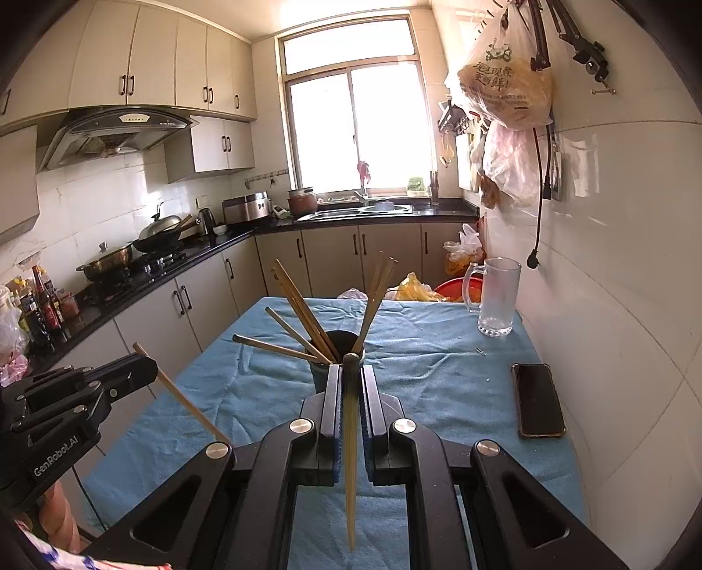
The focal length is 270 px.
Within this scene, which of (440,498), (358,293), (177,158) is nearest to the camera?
(440,498)

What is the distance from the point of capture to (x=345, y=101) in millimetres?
1725

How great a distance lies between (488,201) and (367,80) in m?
1.556

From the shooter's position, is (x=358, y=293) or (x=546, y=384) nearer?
(x=546, y=384)

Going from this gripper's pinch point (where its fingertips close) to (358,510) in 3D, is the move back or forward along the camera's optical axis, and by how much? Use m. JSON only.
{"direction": "forward", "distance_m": 0.108}

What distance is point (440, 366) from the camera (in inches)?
17.54

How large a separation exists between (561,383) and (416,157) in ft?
6.195

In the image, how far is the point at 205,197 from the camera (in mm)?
1865

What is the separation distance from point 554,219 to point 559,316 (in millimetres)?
238

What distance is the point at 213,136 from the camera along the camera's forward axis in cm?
147.6

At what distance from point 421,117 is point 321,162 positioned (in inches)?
35.79

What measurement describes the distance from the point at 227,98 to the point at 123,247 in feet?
4.420

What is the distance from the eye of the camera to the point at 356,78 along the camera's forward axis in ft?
5.268

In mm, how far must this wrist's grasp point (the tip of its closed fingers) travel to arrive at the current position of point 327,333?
272

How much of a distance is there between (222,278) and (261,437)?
4.222 feet

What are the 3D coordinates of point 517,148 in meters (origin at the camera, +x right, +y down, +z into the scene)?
(0.465, -0.419, 0.533)

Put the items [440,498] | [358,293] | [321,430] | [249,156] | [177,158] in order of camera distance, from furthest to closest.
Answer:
[249,156]
[177,158]
[358,293]
[321,430]
[440,498]

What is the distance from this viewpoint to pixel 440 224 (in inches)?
55.45

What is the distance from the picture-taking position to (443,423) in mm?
337

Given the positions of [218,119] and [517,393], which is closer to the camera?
[517,393]

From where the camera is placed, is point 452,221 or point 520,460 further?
point 452,221

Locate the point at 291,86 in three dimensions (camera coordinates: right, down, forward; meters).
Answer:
(-0.471, -1.867, 1.734)

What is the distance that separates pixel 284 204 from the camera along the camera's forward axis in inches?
84.23

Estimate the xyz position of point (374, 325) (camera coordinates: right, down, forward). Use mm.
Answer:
(63, 51, 595)

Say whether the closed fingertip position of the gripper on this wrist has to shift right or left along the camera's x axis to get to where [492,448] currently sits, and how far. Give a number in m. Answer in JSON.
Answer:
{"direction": "right", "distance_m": 0.042}

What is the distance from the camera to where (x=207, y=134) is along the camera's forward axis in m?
1.416

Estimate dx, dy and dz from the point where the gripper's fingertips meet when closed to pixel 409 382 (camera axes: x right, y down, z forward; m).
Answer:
(0.102, 0.096, 0.293)
